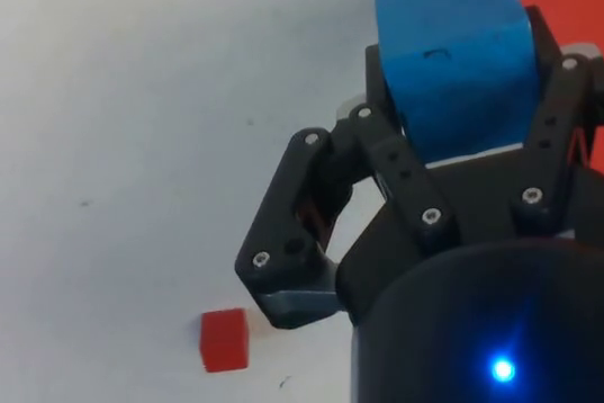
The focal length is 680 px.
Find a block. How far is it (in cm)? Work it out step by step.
Pixel: (223, 332)
Edge pixels: (220, 311), (227, 370)
Size in the image = √((227 − 220)² + (370 − 311)²) = 59 px
Physical size ≈ 4.0 cm
Distance = focal length × physical size / size in the image = 680 × 4.0 / 59 = 46.1 cm
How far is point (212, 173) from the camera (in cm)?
40.8
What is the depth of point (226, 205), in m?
0.42
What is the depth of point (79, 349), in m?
0.49
